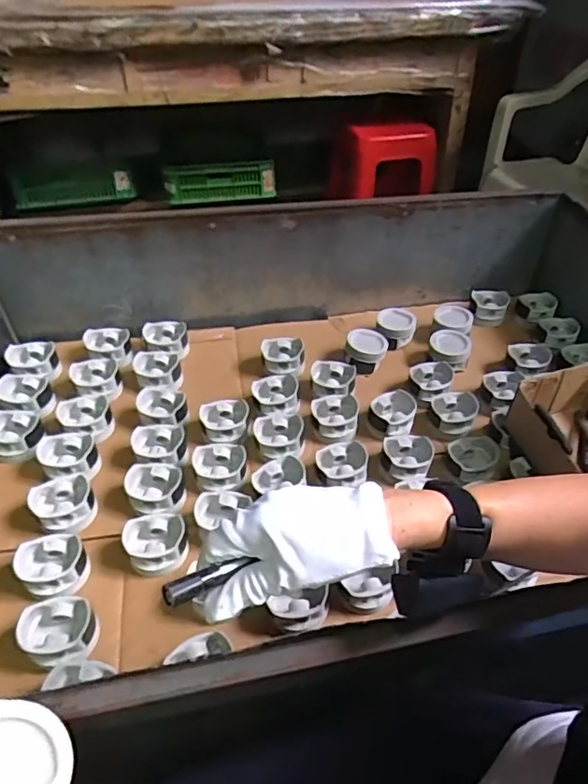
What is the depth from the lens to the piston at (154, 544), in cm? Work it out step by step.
Edge pixels: (121, 544), (188, 544)
Actual span parallel to the image plane ~ 8.9 cm
Apparent span = 188 - 121 = 67 px
Focal length ~ 550 px
Depth = focal length * actual span / apparent span = 550 * 8.9 / 67 = 73.1 cm
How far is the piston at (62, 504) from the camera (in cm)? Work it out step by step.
Edge pixels: (26, 504), (97, 504)
Actual span parallel to the image plane ~ 9.8 cm
Apparent span = 97 - 26 = 71 px
Depth = focal length * actual span / apparent span = 550 * 9.8 / 71 = 75.9 cm
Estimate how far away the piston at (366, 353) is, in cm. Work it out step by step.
Edge pixels: (366, 328), (366, 374)
Actual span parallel to the image plane ~ 8.4 cm
Apparent span = 374 - 328 = 46 px
Depth = focal length * actual span / apparent span = 550 * 8.4 / 46 = 100.4 cm
